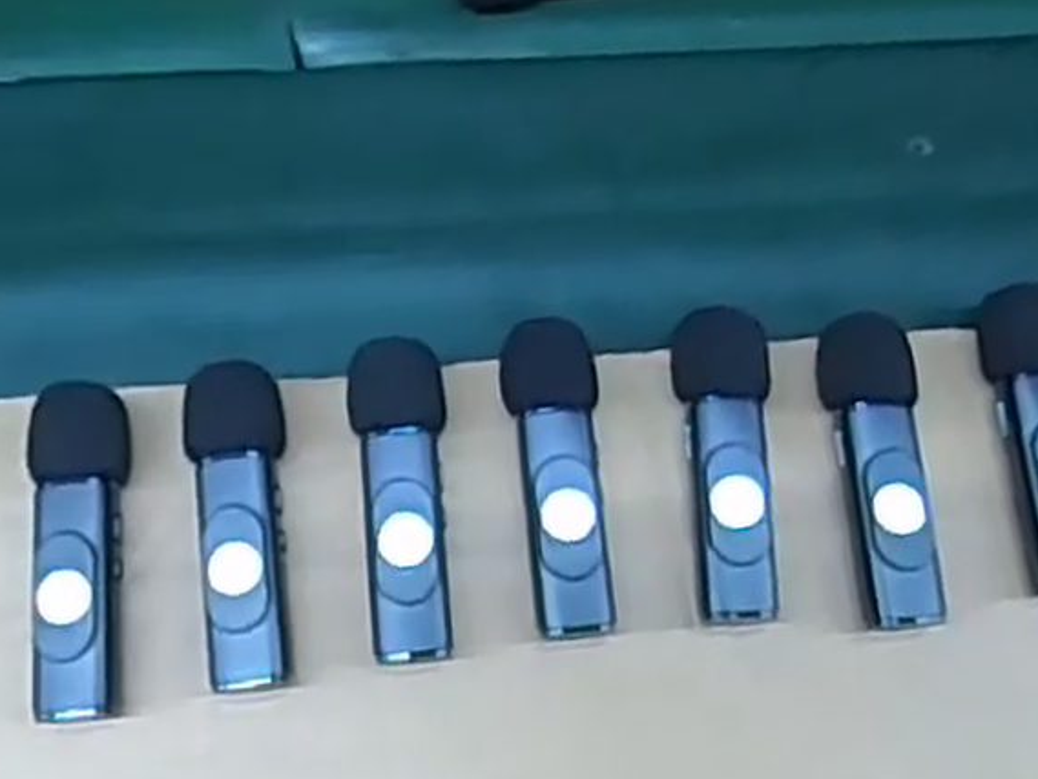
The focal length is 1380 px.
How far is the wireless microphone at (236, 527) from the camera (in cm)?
27.5
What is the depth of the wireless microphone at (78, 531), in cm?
27.1
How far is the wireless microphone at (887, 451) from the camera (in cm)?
28.6
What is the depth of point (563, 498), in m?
0.273
